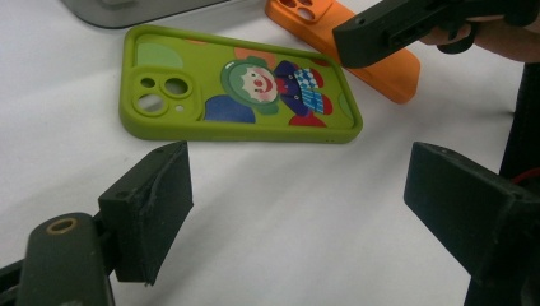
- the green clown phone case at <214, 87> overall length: 15.0 cm
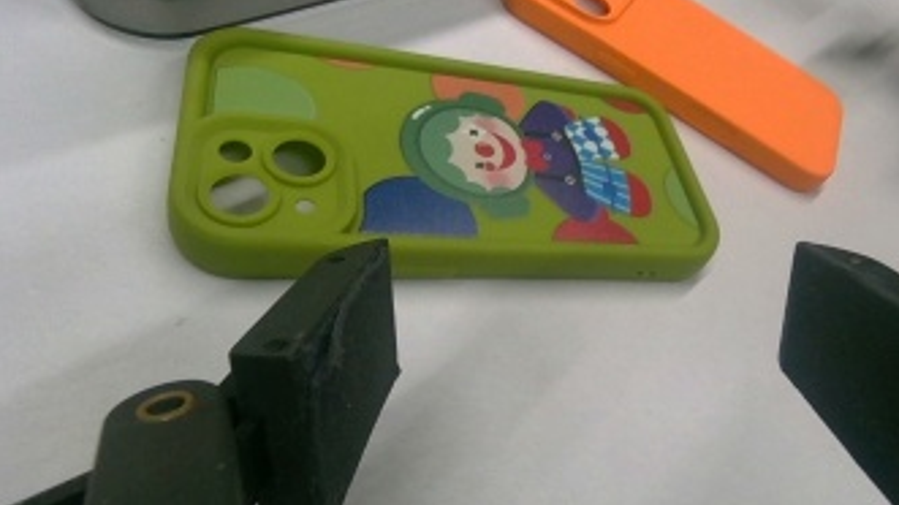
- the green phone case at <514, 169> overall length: 15.0 cm
